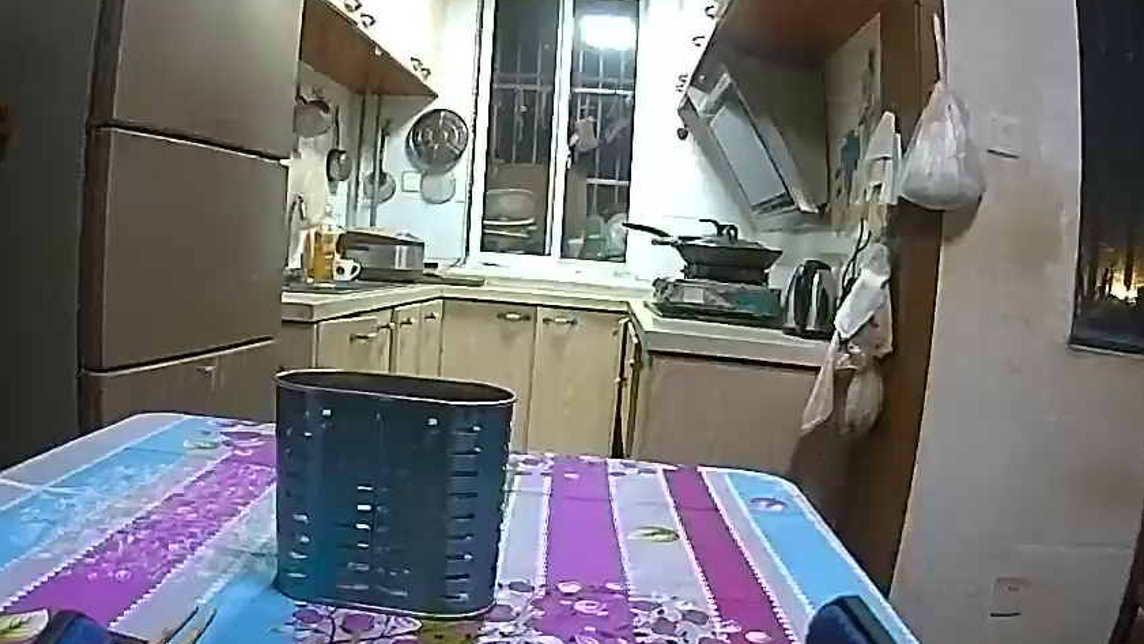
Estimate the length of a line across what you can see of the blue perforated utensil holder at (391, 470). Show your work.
Real size ≈ 14.2 cm
Edges: (277, 482), (502, 504)
Apparent size = √((502 - 277)² + (504 - 482)²) = 226 px
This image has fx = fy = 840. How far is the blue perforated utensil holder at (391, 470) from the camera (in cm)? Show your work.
Depth = focal length × real size / apparent size = 840 × 14.2 / 226 = 52.8 cm
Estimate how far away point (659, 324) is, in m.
2.10
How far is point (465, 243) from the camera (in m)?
3.84
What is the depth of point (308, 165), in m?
3.22
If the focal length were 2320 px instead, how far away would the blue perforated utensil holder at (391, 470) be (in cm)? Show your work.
Depth = focal length × real size / apparent size = 2320 × 14.2 / 226 = 145.8 cm
